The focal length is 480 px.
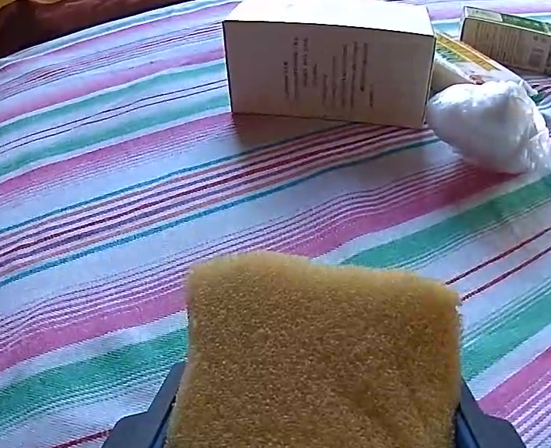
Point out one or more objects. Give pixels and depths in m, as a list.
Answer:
- cream box (327, 72): 0.205 m
- yellow sponge (317, 389): 0.084 m

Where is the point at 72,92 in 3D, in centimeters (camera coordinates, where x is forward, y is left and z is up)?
(26.7, 12.7, 8.2)

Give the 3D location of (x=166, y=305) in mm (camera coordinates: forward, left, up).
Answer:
(144, 34, -25)

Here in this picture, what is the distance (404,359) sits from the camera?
8.6 cm

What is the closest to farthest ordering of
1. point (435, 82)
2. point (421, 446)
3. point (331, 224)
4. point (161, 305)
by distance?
point (421, 446), point (161, 305), point (331, 224), point (435, 82)

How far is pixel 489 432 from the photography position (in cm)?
7.8

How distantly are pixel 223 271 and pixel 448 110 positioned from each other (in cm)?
11.9

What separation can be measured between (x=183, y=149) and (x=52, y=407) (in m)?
0.127

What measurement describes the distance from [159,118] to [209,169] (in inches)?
2.25

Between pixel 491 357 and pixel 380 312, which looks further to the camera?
pixel 491 357

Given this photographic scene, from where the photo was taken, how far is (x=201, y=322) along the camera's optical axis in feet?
0.296

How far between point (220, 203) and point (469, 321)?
0.328 feet

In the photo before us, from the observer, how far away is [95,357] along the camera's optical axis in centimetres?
13.0

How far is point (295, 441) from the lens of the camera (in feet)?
0.265

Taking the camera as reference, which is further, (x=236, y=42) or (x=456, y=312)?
(x=236, y=42)

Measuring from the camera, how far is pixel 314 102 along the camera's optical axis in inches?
8.47

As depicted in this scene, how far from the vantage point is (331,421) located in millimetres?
82

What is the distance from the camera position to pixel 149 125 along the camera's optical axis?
0.228 m
